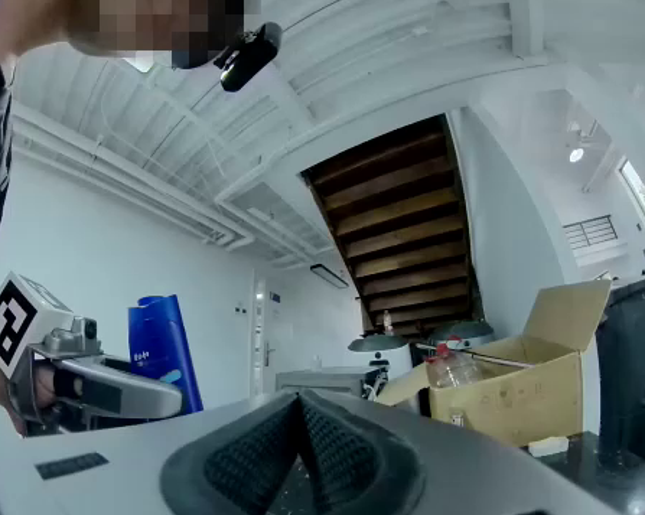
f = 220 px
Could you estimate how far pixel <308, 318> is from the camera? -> Pixel <308, 318> sits about 3.76 m away.
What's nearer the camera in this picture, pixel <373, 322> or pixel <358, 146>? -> Going with pixel <358, 146>.
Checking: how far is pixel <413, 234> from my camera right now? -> That's 2.06 m.
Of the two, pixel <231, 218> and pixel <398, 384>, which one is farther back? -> That's pixel <231, 218>.
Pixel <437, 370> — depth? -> Looks like 0.92 m.
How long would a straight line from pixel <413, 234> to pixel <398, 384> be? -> roughly 1.50 m
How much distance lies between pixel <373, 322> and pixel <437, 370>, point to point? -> I get 1.84 m.
